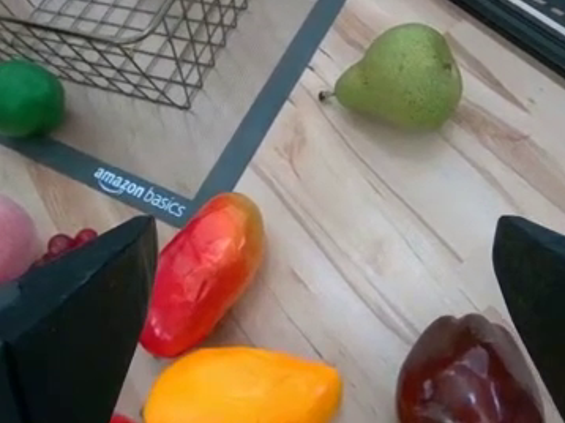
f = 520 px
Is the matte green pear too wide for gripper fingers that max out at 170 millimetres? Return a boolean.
false

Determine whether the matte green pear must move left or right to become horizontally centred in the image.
left

